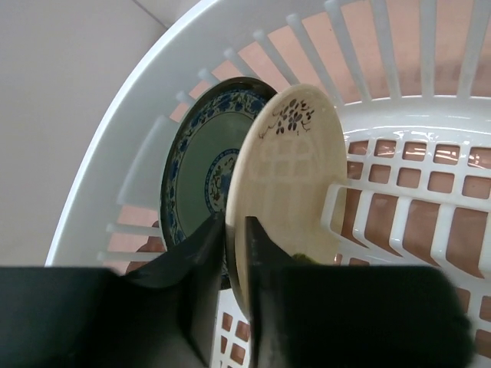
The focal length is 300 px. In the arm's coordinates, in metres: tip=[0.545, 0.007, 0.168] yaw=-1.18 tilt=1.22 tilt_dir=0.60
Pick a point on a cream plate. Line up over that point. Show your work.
Cream plate: pixel (292, 155)
Spot straight below the gripper: (277, 233)
Offset right in the image ≈ 0.016 m
Offset up in the image ≈ 0.047 m
Image right, in the arm's axes = (cos(yaw), sin(yaw)) = (cos(-1.18), sin(-1.18)) = (0.381, -0.925)
Image up, in the arm's axes = (-sin(yaw), cos(yaw)) = (0.925, 0.381)
Move = offset right × image right + offset up × image up = 0.016 × (0.381, -0.925) + 0.047 × (0.925, 0.381) = (0.050, 0.003) m
New position = tip + move = (0.545, 0.007) + (0.050, 0.003) = (0.595, 0.010) m
Distance to move = √(0.050² + 0.003²) = 0.050 m
Lined up before the move (within 0.02 m)? 0.050 ≥ 0.02, so no
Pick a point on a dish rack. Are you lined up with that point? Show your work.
Dish rack: pixel (437, 152)
Spot straight below the gripper: (277, 233)
Offset right in the image ≈ 0.100 m
Offset up in the image ≈ 0.065 m
Image right, in the arm's axes = (cos(yaw), sin(yaw)) = (cos(-1.18), sin(-1.18)) = (0.381, -0.925)
Image up, in the arm's axes = (-sin(yaw), cos(yaw)) = (0.925, 0.381)
Move = offset right × image right + offset up × image up = 0.100 × (0.381, -0.925) + 0.065 × (0.925, 0.381) = (0.098, -0.068) m
New position = tip + move = (0.545, 0.007) + (0.098, -0.068) = (0.643, -0.061) m
Distance to move = √(0.098² + (-0.068)²) = 0.119 m
Lined up (within 0.02 m)? 0.119 ≥ 0.02, so no
